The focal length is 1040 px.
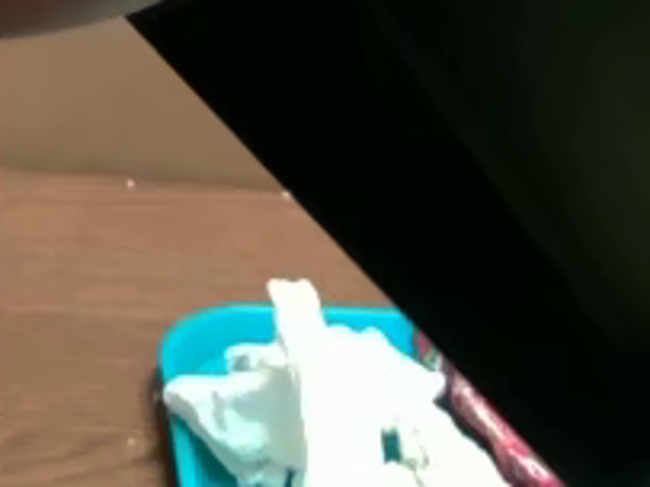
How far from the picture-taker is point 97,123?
59.4 centimetres

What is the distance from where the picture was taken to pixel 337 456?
335mm

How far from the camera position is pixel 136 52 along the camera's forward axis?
1.905ft

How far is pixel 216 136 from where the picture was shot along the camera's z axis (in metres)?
0.613

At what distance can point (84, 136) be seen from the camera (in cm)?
59.7

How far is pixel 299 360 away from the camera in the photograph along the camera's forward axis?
0.345m

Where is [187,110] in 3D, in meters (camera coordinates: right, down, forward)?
(-0.081, -0.076, 0.602)

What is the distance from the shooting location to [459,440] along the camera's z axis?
0.385 meters

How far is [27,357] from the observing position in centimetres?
42.8

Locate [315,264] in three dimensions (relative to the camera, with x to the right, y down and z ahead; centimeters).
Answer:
(-0.7, 1.2, 55.6)

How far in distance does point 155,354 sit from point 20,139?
0.204m

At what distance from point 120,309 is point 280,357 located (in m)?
0.140

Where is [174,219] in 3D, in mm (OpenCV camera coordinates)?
(-85, -13, 574)

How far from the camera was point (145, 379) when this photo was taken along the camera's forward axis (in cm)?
43.0
